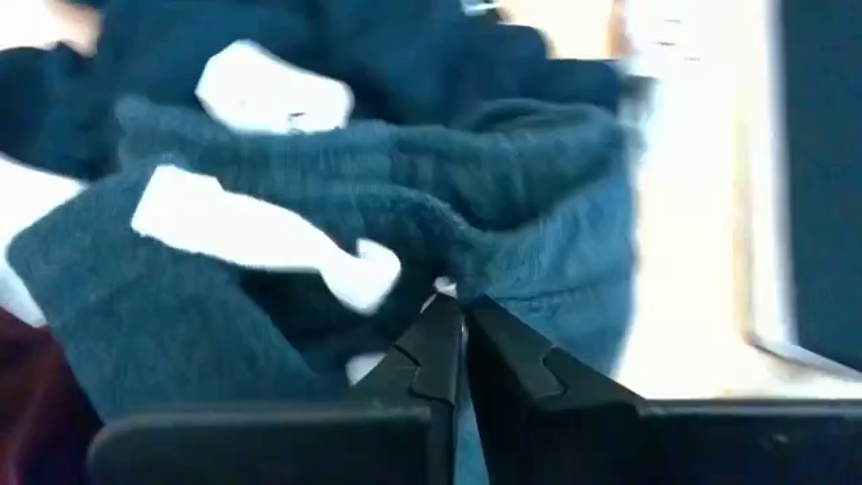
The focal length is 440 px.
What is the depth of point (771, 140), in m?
0.296
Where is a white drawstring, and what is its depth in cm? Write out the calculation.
Position in the image: (256, 231)
Edges: (143, 195), (394, 283)
Size in pixels = √((394 - 143)² + (283 - 195)²) = 266 px
Physical size ≈ 6.9 cm
Distance from the camera = focal length × physical size / size in pixels = 440 × 6.9 / 266 = 11.4 cm
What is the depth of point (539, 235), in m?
0.117
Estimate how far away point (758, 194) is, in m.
0.296
